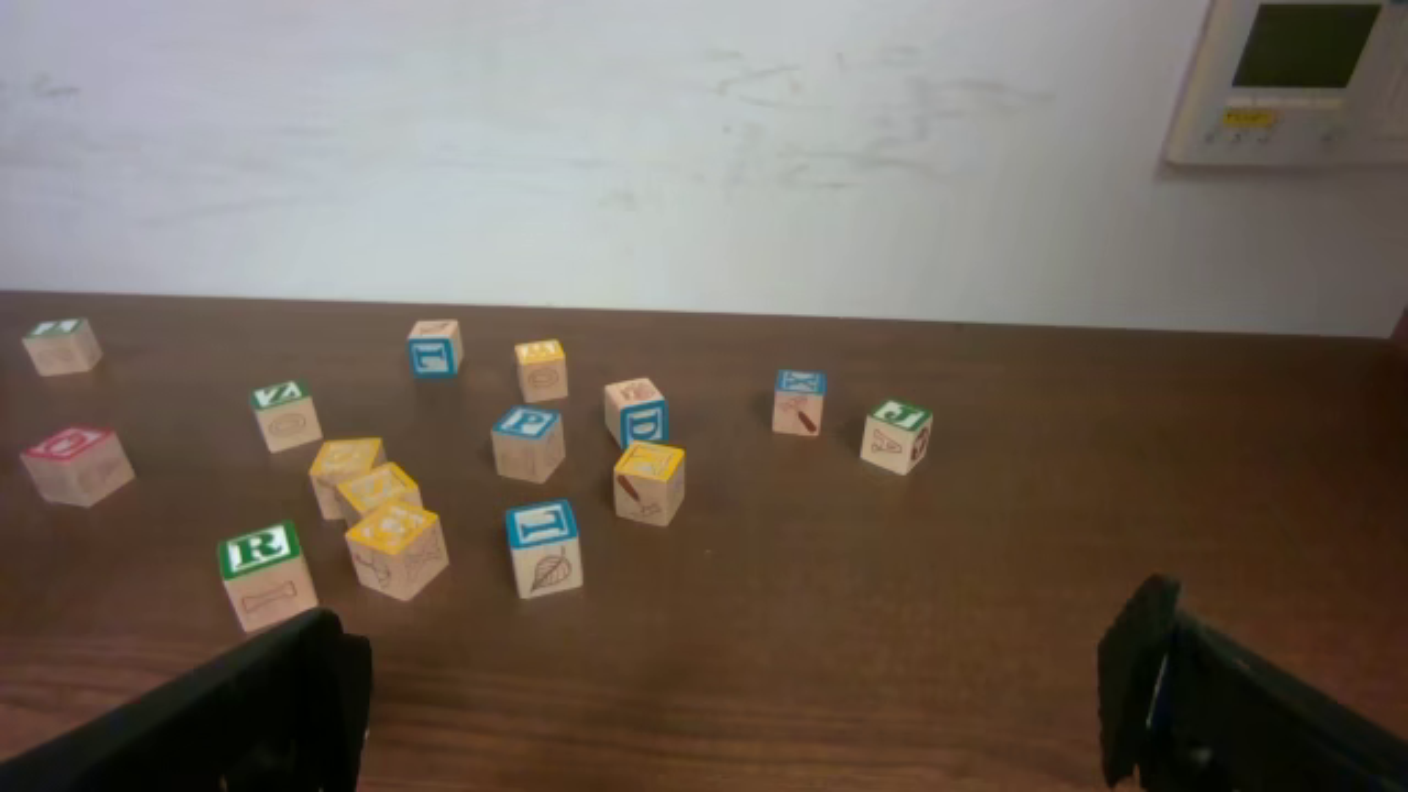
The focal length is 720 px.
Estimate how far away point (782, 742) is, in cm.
27.0
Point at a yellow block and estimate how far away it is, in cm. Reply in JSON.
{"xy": [652, 460], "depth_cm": 37.6}
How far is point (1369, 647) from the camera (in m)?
0.319
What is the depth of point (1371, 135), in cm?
53.2
